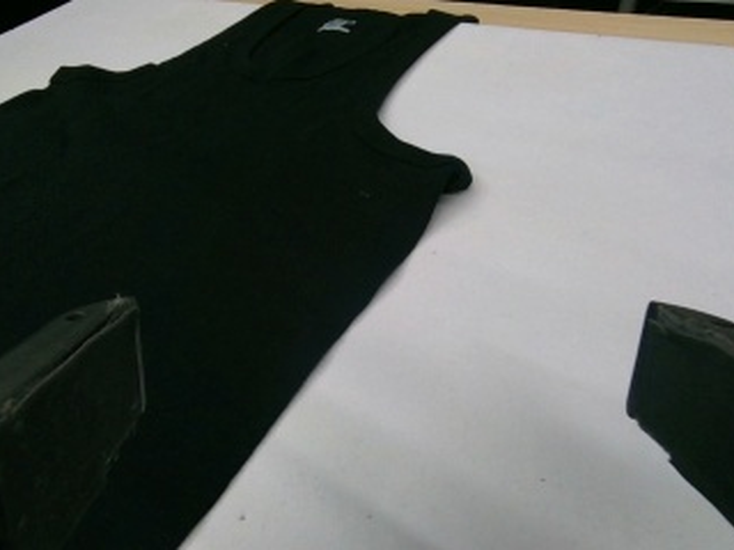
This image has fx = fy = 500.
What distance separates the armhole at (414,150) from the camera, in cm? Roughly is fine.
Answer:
28 centimetres
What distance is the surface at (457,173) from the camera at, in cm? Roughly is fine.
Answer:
26 centimetres
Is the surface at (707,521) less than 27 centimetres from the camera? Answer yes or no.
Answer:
yes
